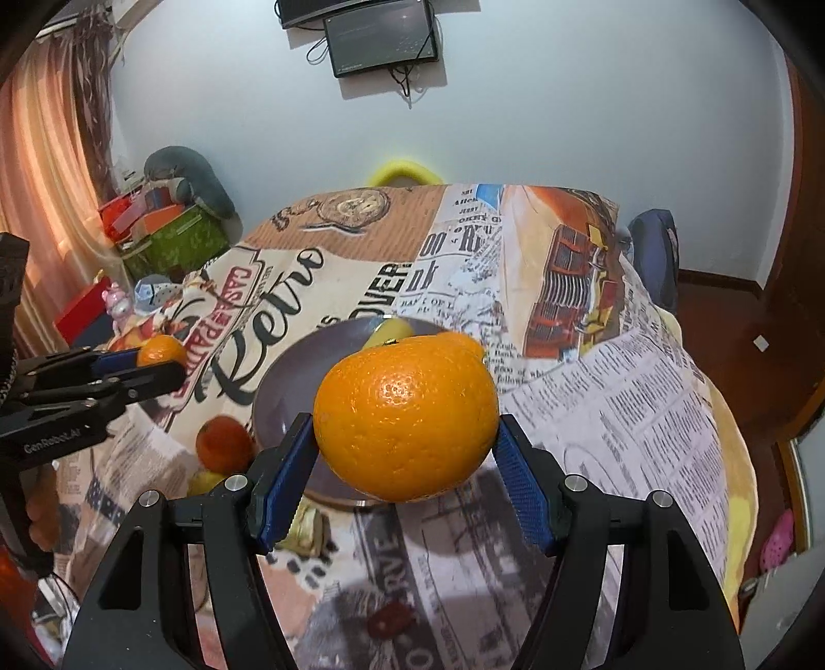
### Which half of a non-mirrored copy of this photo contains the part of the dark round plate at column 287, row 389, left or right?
left

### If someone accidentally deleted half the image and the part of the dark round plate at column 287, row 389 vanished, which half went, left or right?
left

